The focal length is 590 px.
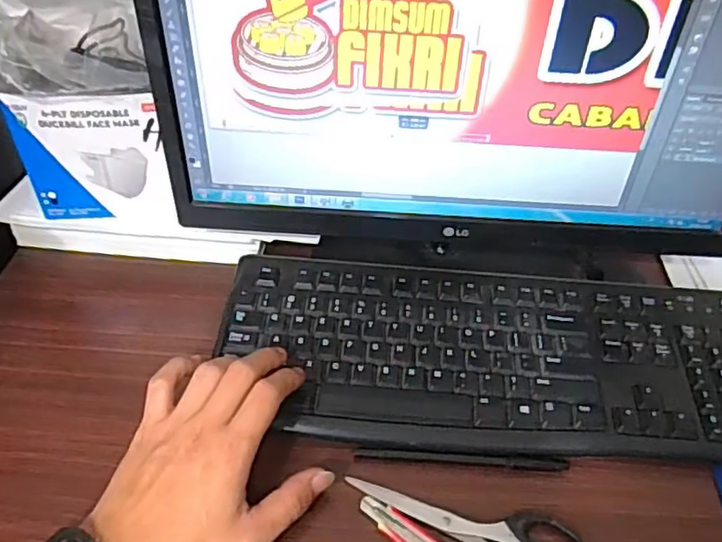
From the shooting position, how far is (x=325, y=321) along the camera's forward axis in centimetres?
47.5

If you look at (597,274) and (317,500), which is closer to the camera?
(317,500)

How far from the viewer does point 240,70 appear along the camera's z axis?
388 mm

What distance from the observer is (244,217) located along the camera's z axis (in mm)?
479

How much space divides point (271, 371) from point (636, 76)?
310 millimetres

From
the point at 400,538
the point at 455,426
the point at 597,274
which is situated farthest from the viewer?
the point at 597,274

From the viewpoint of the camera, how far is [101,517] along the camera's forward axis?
353 millimetres

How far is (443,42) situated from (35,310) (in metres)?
0.389

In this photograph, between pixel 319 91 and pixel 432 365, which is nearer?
pixel 319 91

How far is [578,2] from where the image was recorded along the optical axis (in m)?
0.347

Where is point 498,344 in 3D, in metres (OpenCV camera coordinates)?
(0.107, 0.056, 0.462)

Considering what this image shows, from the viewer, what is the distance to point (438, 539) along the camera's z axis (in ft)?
1.255

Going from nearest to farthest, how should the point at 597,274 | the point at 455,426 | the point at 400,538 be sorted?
1. the point at 400,538
2. the point at 455,426
3. the point at 597,274

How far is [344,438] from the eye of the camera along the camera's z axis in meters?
0.430

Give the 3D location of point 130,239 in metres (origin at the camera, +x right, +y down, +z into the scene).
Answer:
(-0.209, -0.030, 0.548)

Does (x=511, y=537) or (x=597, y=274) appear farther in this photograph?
(x=597, y=274)

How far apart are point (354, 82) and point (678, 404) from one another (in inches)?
12.99

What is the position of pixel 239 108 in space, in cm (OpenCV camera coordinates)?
(-8.4, -11.3, 40.9)

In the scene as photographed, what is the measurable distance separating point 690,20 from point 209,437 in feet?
1.270

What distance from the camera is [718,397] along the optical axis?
441 mm

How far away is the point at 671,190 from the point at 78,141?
45.3 centimetres

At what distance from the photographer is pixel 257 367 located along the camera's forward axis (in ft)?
1.333

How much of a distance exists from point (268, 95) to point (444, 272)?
0.700 feet
